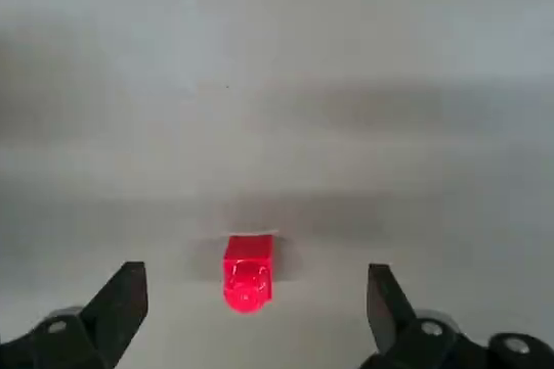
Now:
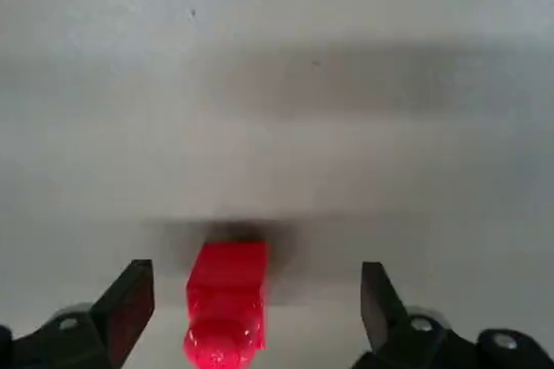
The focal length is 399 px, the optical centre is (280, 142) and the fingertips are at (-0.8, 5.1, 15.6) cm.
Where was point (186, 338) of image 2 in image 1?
[226, 288]
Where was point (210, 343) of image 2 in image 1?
[242, 288]
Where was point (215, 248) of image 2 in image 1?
[238, 239]
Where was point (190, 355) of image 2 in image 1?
[229, 297]
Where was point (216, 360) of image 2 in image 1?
[243, 299]
